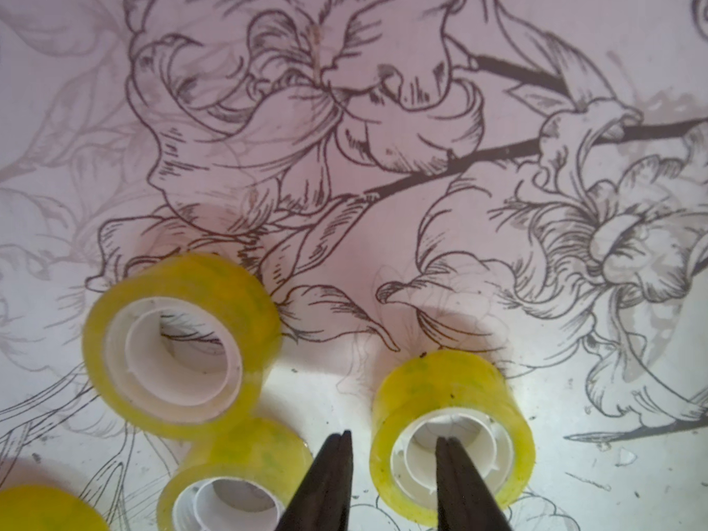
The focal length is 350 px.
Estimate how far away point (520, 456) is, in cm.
9.3
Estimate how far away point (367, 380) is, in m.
0.112
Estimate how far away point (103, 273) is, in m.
0.101
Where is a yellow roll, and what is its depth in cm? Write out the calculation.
Pixel: (452, 383)
Opposite edges: (370, 455), (523, 416)
Size in the image = √((523 - 370)² + (455 - 416)²) = 158 px
Actual size ≈ 4.1 cm
Depth = focal length × actual size / size in the image = 350 × 4.1 / 158 = 9.1 cm
